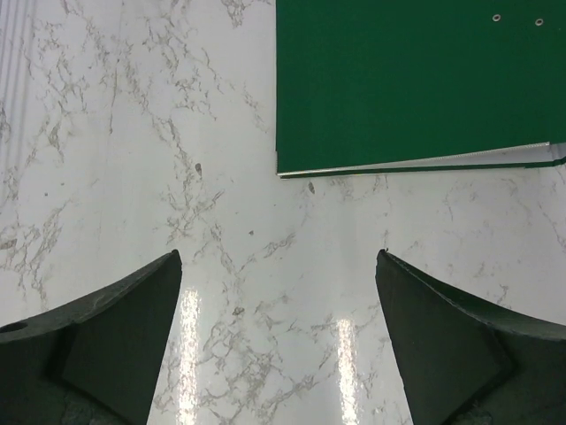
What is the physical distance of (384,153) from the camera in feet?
1.12

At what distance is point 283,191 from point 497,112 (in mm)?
214

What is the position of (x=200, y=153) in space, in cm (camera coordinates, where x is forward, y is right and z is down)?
(39.2, -9.2, -6.8)

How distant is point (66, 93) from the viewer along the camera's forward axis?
0.42 metres

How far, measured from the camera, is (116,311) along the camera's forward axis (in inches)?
3.63

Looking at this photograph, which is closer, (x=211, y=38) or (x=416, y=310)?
(x=416, y=310)

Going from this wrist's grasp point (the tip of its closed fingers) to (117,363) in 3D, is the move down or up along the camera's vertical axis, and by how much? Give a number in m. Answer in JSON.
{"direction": "down", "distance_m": 0.020}

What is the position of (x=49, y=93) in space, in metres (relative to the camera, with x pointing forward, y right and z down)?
(0.426, -0.288, -0.149)

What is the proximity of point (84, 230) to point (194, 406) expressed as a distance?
22.4 cm

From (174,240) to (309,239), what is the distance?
0.15 metres

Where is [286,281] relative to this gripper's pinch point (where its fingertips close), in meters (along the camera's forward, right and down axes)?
(0.208, 0.008, 0.049)

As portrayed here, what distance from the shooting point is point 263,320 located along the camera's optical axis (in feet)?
1.15

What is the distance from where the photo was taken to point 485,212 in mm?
351

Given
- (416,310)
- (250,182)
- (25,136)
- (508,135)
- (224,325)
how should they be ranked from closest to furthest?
1. (416,310)
2. (508,135)
3. (224,325)
4. (250,182)
5. (25,136)

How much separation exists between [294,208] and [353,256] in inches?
3.12

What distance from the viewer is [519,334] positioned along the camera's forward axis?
63 mm

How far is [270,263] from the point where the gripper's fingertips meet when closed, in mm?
215

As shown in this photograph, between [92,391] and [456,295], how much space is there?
0.10m

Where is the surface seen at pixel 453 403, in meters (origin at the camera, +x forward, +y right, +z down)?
(0.083, 0.042, 0.046)

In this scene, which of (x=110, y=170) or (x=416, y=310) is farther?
(x=110, y=170)

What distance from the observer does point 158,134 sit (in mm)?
402

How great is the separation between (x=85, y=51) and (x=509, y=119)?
48.4 centimetres

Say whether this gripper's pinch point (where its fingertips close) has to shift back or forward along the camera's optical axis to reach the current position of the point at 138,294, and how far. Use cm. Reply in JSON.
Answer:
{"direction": "back", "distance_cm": 4.3}

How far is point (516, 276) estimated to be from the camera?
337 millimetres

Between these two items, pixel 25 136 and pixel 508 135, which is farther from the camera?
pixel 25 136

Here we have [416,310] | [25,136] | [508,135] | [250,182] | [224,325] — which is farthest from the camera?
[25,136]

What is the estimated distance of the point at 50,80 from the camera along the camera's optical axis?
0.43m
